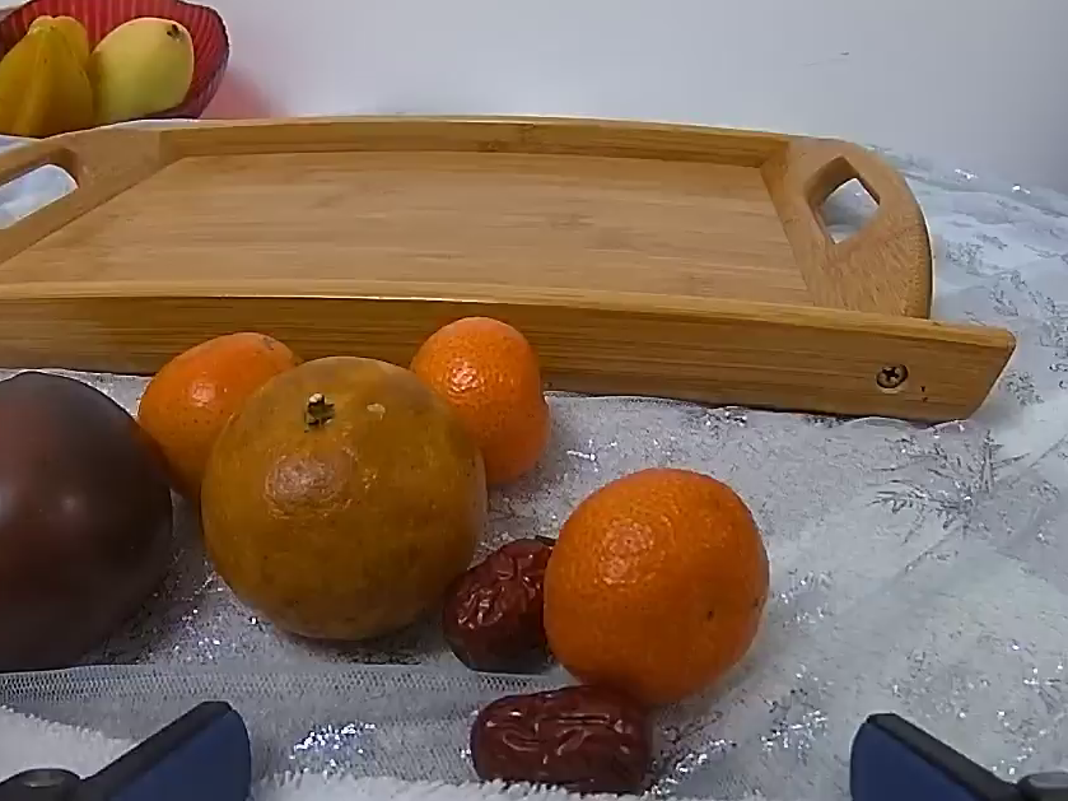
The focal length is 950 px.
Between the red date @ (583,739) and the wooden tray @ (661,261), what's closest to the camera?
The red date.
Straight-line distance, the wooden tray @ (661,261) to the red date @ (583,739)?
0.204m.
